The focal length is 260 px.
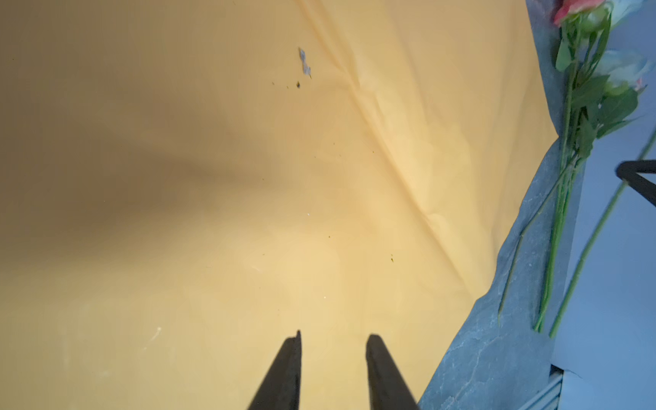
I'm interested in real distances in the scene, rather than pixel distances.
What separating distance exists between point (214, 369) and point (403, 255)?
166 mm

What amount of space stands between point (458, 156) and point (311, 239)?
177 millimetres

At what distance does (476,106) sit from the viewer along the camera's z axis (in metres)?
0.268

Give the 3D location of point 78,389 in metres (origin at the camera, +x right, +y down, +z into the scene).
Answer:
(-0.119, 0.082, 0.121)

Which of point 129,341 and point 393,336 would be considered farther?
point 393,336

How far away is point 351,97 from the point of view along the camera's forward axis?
0.185 meters

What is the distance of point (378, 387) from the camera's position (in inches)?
2.75

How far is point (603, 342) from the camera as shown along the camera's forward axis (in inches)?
19.41

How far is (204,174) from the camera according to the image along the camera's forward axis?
140 mm

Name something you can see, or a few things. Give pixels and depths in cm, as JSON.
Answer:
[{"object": "orange paper", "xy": [195, 179], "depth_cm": 13.8}]

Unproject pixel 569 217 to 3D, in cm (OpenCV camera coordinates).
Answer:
(44.5, 2.1, 47.3)

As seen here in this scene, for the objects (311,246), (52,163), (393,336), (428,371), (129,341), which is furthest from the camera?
(428,371)

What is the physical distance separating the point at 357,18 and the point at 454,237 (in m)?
0.212

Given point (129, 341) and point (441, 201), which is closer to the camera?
point (129, 341)

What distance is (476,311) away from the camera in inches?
12.48

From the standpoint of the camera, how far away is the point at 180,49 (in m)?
0.128

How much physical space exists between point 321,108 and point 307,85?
1.6 cm

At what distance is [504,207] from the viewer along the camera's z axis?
12.78 inches
